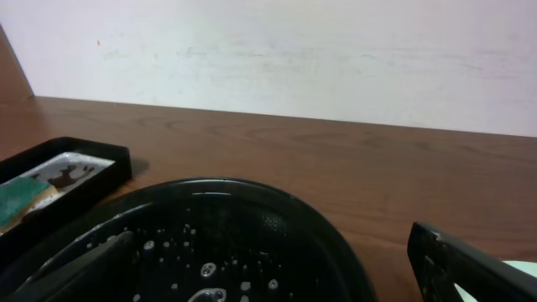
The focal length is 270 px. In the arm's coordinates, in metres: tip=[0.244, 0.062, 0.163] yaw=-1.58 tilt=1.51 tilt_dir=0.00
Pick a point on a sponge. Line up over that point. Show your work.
Sponge: at (23, 191)
Spot straight below the gripper: below the picture
Offset right in the picture ~ -0.344 m
Offset up in the picture ~ 0.231 m
Picture right, in the arm's axes = (cos(yaw), sin(yaw)) = (cos(-1.58), sin(-1.58)) = (-0.009, -1.000)
Picture up, in the arm's axes = (-sin(yaw), cos(yaw)) = (1.000, -0.009)
Move = offset right * picture right + offset up * picture up = -0.344 * (-0.009, -1.000) + 0.231 * (1.000, -0.009) = (0.234, 0.342) m
Goal = tip + move = (0.244, 0.062) + (0.234, 0.342) = (0.478, 0.404) m
Distance to move = sqrt(0.234**2 + 0.342**2) = 0.414 m
Lined up to begin with (within 0.02 m)? 0.414 >= 0.02, so no
